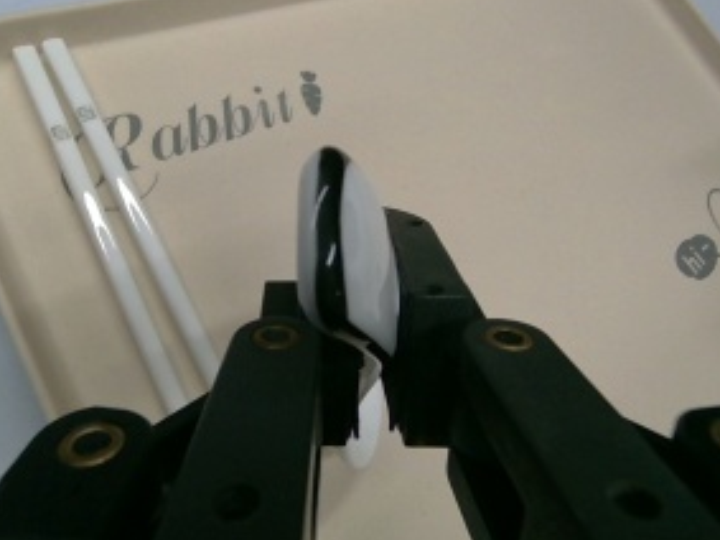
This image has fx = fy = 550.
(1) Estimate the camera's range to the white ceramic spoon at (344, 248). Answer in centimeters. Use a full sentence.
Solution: In this image, the depth of the white ceramic spoon at (344, 248) is roughly 7.9 centimeters.
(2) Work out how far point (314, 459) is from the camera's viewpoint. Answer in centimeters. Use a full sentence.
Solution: The z-distance from the camera to point (314, 459) is 6.3 centimeters.
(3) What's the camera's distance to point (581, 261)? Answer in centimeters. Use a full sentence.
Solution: Point (581, 261) is at a depth of 23.6 centimeters.
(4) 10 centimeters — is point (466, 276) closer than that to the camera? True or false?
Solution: False
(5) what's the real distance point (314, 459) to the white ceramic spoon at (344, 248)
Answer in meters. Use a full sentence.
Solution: The 3D distance between point (314, 459) and the white ceramic spoon at (344, 248) comes to 0.030 meters.
